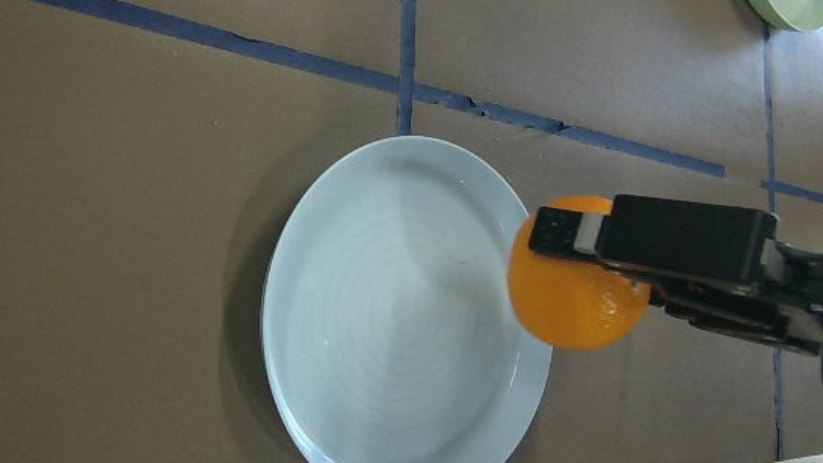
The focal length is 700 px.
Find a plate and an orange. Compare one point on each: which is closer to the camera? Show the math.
Plate: at (408, 377), depth ≈ 37.6 cm
Orange: at (576, 303), depth ≈ 32.6 cm
Comparison: 32.6 < 37.6
Answer: orange
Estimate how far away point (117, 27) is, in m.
0.310
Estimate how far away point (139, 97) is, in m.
0.313
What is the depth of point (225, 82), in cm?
33.7
